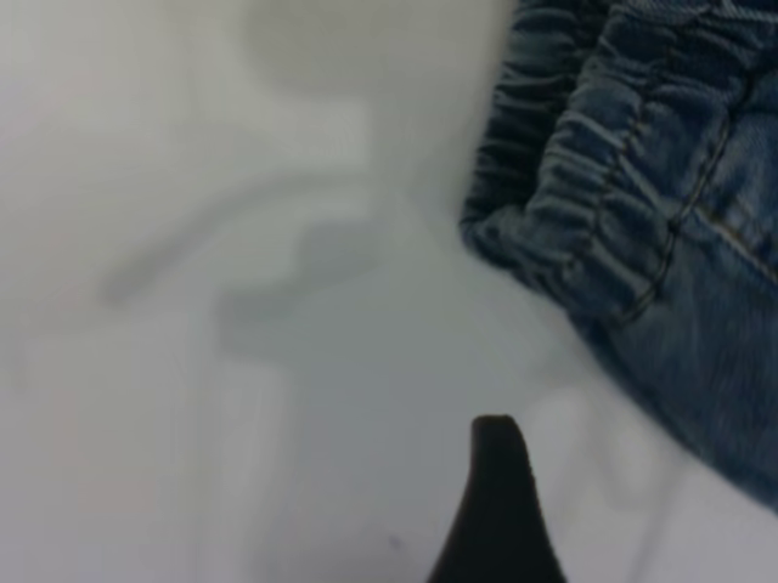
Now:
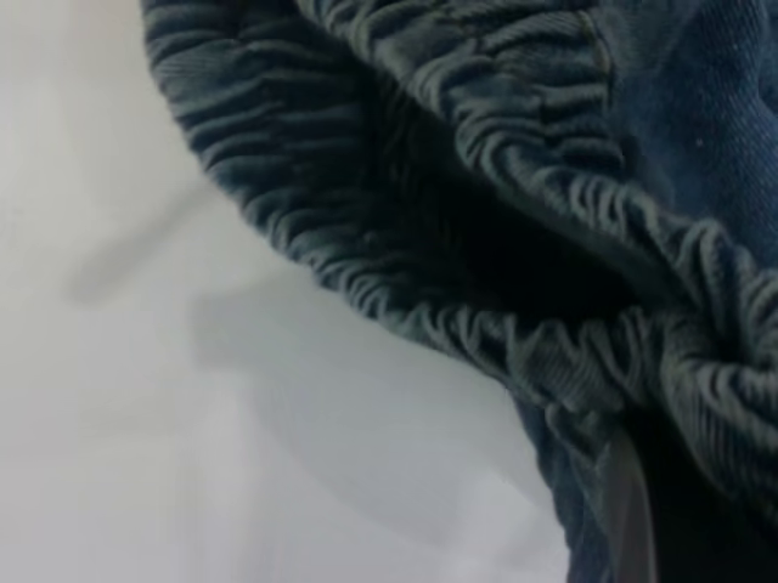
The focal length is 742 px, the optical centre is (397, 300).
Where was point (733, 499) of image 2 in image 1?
on the gripper
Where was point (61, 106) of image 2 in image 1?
out of view
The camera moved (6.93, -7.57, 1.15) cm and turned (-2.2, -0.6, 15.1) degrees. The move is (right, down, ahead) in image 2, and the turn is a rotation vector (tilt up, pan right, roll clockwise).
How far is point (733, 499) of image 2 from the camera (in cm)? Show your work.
Match in image 1: it moves with the camera, so can't triangulate
Estimated depth ≈ 10.0 cm
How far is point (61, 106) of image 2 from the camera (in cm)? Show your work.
Match in image 1: out of view, so can't triangulate
Estimated depth ≈ 27.2 cm
